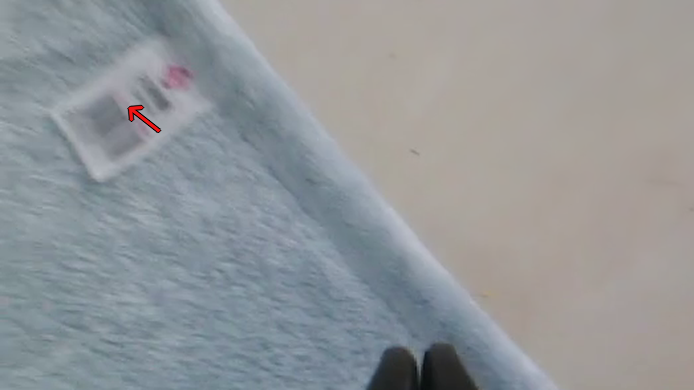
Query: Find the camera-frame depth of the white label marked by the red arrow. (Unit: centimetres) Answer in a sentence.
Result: That's 24.8 centimetres.
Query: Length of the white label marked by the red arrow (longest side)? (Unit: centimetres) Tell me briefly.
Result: Roughly 5.2 centimetres.
